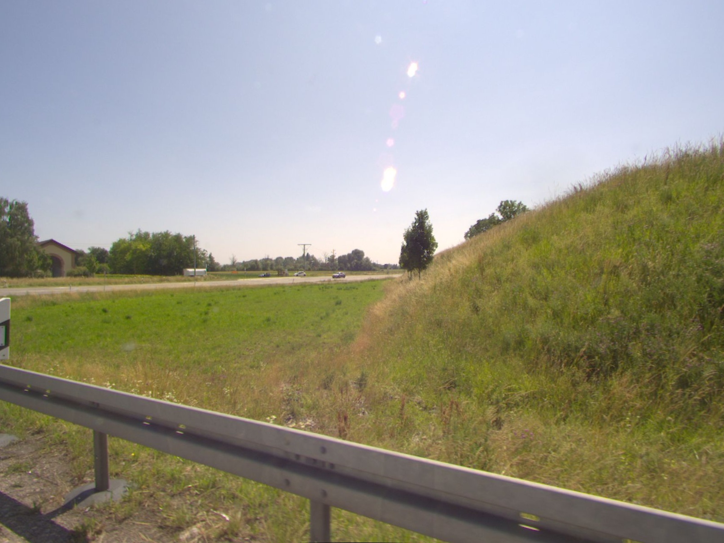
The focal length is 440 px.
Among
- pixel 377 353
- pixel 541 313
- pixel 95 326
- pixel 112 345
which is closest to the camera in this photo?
pixel 541 313

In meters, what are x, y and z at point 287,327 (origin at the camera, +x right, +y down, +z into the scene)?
(-4.68, 3.36, 27.68)

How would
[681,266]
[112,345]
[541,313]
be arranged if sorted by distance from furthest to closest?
[112,345]
[541,313]
[681,266]

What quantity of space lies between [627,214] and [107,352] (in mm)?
20646

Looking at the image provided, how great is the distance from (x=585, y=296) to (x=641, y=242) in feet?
7.79

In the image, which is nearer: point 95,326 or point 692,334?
point 692,334

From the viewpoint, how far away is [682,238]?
10383 mm

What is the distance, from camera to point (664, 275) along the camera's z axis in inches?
385

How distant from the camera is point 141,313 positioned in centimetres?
3446

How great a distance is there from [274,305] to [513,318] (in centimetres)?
3307

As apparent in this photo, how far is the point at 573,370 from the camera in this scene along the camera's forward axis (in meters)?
8.84

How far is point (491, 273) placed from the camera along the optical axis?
16.5 meters

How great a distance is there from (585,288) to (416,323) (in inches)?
284

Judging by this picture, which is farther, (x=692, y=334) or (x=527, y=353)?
(x=527, y=353)

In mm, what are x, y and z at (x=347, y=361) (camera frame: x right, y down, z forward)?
(-541, 3250, 16511)

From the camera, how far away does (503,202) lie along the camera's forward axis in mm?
73074

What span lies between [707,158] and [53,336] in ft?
96.7

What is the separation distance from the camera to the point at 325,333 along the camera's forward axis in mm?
25341

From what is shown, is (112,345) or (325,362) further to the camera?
(112,345)

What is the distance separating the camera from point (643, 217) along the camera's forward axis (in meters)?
12.5

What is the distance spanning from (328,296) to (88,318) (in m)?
28.1

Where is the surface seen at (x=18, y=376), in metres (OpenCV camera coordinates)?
(-5.96, 1.75, 7.54)

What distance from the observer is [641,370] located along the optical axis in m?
8.05
